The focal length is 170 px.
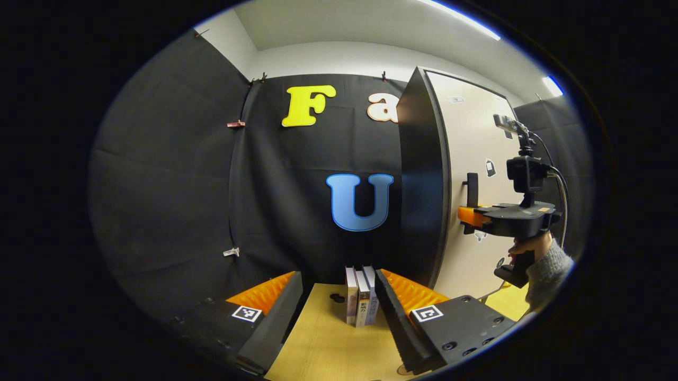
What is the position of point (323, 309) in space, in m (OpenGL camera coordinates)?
(-0.056, -0.559, -0.556)

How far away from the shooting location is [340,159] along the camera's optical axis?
0.806 metres

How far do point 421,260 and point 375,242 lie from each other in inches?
15.67

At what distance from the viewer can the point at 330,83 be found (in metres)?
0.831

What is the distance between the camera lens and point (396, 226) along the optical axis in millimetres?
801

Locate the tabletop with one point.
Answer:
(328, 349)

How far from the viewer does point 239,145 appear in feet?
2.500

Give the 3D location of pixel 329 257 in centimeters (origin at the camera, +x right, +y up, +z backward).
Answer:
(-3.5, -37.2, -79.5)

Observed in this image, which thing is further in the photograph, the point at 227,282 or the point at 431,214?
the point at 227,282

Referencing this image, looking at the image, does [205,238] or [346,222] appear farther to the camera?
[346,222]

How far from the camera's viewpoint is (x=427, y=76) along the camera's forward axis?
1.040ft

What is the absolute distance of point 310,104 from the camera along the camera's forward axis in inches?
31.73

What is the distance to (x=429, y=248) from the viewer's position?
36.9cm

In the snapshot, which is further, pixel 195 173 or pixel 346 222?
pixel 346 222

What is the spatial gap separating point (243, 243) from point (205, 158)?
51.2cm

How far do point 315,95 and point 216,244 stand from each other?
1.013m

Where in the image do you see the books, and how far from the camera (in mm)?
(362, 295), 402 mm

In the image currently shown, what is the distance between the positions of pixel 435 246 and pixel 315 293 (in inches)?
24.80

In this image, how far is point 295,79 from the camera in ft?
2.701
